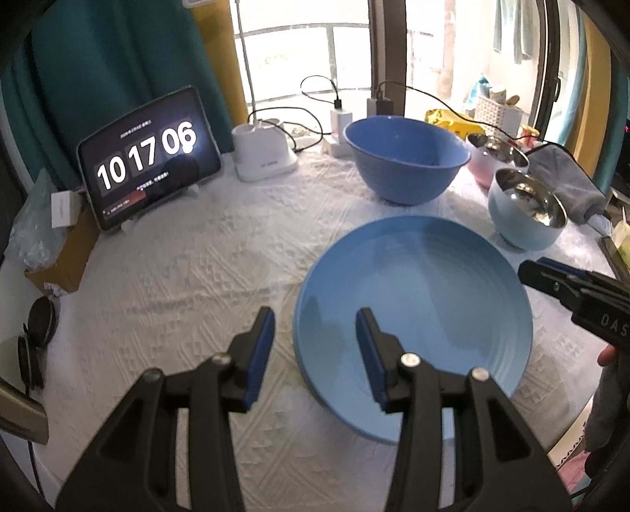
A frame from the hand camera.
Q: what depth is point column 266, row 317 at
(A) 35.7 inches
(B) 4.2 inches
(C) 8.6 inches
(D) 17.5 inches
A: (B) 4.2 inches
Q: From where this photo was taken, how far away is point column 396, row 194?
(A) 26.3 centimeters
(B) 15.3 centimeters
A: (A) 26.3 centimeters
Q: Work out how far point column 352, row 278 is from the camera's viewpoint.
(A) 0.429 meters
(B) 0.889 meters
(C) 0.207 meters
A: (C) 0.207 meters
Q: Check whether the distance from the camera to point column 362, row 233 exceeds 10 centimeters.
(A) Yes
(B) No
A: (A) Yes
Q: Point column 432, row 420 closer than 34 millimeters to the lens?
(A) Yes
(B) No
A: (B) No
